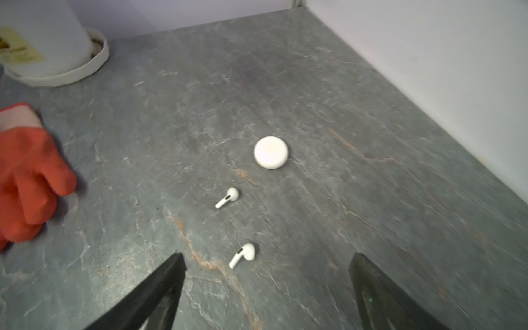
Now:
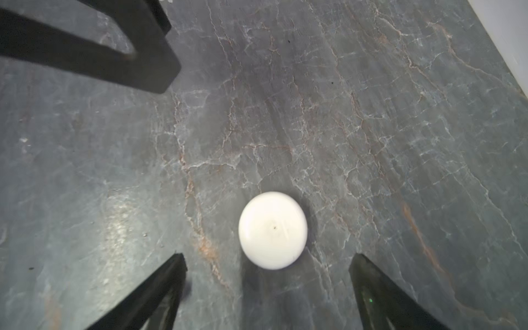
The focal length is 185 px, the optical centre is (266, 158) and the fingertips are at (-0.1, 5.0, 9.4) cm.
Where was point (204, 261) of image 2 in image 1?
[243, 178]
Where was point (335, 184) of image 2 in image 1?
[294, 130]
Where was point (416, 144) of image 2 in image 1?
[327, 102]
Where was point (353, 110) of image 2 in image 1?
[292, 96]
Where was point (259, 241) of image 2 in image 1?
[265, 155]
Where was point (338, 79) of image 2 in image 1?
[280, 85]
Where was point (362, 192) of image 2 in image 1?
[308, 129]
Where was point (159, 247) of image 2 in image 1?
[218, 180]
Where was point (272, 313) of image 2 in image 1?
[283, 188]
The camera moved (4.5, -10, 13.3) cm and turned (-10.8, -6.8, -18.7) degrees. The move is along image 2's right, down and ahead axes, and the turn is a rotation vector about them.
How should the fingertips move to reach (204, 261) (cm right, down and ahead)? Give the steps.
Match in image 1: (243, 178)
Lens distortion: small
Without the rotation = (243, 178) rotated by (10.8, 6.8, 18.7) degrees = (265, 139)
Disparity in y = 139 − 261 = -122 px
Pixels from centre = 139 − 158 = -19 px
Depth = (focal length × move down − pixels from centre × move ahead) ÷ disparity = (185 × (-10) − (-19) × 13.3) ÷ (-122) = (-1850 − (-252.7)) ÷ (-122) = -1597.3 ÷ (-122) = 13.1 cm
Right of the camera ≈ -4.4 cm
Down from the camera ≈ 6.8 cm
From the fingertips = (right, down, depth) − fingertips = (-4.4, 6.8, 13.1) − (-0.1, 5.0, 9.4) = (-4.3, 1.8, 3.7) cm
Would closing now pinch that exact spot? no
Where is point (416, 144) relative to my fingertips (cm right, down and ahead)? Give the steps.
Match in image 1: (327, 102)
Lens distortion: small, but non-square pixels can throw off triangulation
Estimated depth ≈ 18.2 cm
Right of the camera = (x − centre x) × depth ÷ focal length = (416 − 266) × 18.2 ÷ 185 = 14.8 cm
Down from the camera = (y − centre y) × depth ÷ focal length = (144 − 158) × 18.2 ÷ 185 = -1.4 cm
From the fingertips = (right, down, depth) − fingertips = (14.8, -1.4, 18.2) − (-0.1, 5.0, 9.4) = (14.9, -6.4, 8.8) cm
Would closing now pinch that exact spot? no
